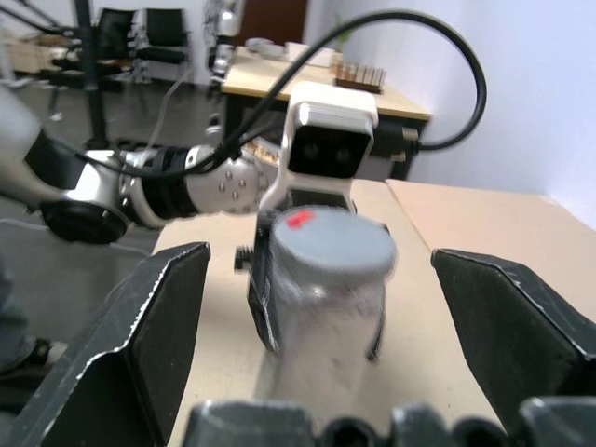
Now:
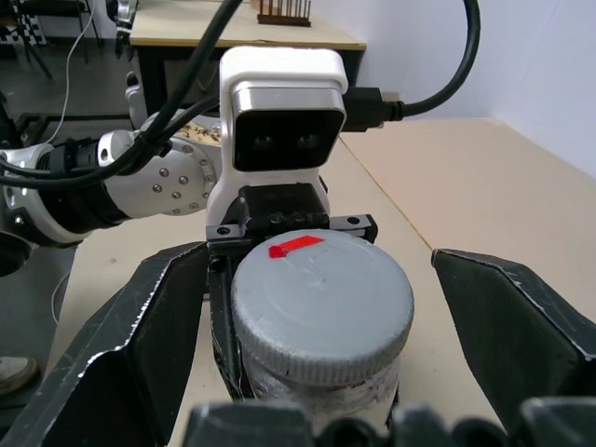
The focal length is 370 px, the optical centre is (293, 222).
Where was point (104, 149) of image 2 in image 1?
[191, 156]
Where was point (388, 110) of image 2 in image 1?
[408, 145]
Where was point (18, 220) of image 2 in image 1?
[124, 202]
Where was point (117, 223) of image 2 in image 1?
[191, 215]
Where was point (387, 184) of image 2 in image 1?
[427, 239]
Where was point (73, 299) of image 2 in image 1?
hidden
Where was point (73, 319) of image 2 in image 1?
hidden
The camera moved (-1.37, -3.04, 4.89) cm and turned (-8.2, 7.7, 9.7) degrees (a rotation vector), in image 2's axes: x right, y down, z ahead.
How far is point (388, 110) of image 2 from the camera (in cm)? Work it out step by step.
In image 1: (408, 145)
Lens distortion: small
With the camera's turn undone = (408, 145) rotated by (8.2, -7.7, -9.7) degrees = (340, 76)
Shift in x = 340 - 388 = -48 px
Pixels from centre = 340 - 293 = 47 px
Depth = (focal length · move right - pixels from centre · move ahead) / shift = (370 · (-1.37) - 47 · 4.89) / (-48) = (-506.9 - 229.83) / (-48) = -736.73 / (-48) = 15.3 cm
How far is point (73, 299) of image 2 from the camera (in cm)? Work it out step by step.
In image 1: hidden, so can't triangulate
Depth ≈ 32.7 cm
